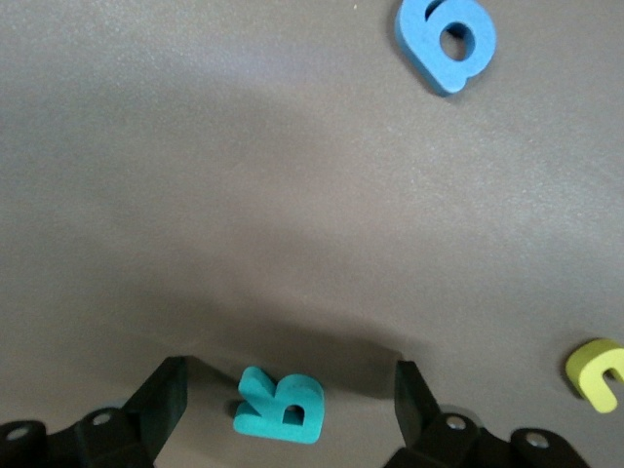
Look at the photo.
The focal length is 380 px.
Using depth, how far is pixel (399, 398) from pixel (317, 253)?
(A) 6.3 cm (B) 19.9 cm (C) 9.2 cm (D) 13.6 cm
(A)
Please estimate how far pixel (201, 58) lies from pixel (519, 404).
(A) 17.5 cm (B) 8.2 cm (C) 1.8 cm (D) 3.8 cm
(A)
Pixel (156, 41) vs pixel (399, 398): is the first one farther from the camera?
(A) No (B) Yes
(A)
